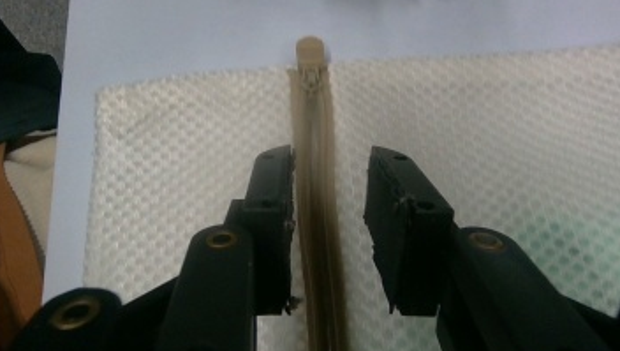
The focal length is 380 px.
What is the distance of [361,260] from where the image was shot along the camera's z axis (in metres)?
0.129

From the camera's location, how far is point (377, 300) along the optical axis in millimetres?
125

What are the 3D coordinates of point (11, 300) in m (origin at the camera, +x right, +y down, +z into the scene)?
(-0.151, 0.063, 0.188)

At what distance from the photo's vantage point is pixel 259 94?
5.72 inches

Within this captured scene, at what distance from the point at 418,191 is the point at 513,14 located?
12.7cm

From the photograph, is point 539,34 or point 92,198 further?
point 539,34

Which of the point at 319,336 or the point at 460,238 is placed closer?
the point at 460,238

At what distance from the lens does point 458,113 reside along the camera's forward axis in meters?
0.146

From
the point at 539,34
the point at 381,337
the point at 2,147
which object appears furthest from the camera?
the point at 2,147

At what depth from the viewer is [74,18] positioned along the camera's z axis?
0.156 metres

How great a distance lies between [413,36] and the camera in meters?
0.157

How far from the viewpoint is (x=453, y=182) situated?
0.139 meters

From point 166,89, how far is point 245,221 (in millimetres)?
93

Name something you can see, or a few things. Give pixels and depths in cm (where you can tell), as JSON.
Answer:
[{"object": "tan zipper", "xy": [317, 170], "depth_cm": 13.7}, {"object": "white mesh bag", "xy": [490, 127]}]

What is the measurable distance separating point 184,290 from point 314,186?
0.262 ft

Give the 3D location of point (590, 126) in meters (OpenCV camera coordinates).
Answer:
(0.102, -0.018, 0.142)

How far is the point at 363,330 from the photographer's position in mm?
122

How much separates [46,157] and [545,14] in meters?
0.259
